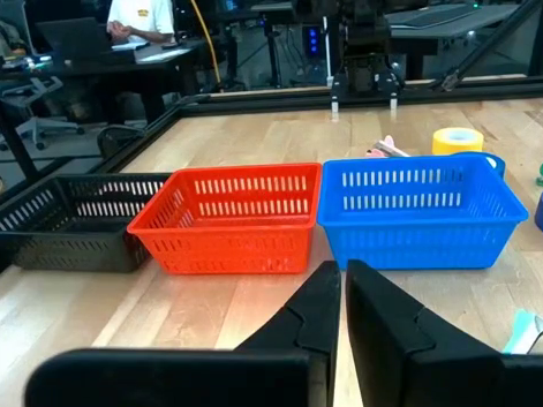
> What side-to-side motion aligns the claw with the yellow tape roll at (454, 140)? Measure in centimeters.
16.6 right
> To get my fingers lined up with the red basket at (259, 202), which way and how far do I move sideways? Measure in centimeters.
5.9 left
> Okay so which is closer to the fingers, the black basket at (50, 220) or the blue basket at (429, 226)?
blue basket
